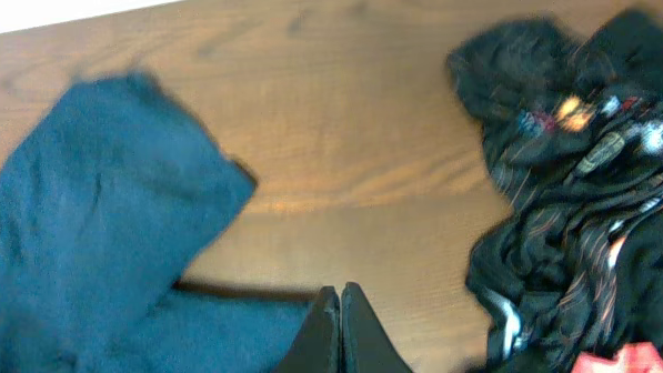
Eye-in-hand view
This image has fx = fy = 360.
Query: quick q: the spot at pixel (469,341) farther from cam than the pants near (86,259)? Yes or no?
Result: no
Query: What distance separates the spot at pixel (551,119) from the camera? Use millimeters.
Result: about 399 millimeters
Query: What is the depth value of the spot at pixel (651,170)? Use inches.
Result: about 13.5 inches
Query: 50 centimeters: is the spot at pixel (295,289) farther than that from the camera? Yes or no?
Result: no
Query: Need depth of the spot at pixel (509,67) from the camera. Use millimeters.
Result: about 437 millimeters
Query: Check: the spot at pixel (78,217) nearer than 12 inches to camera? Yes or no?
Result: no
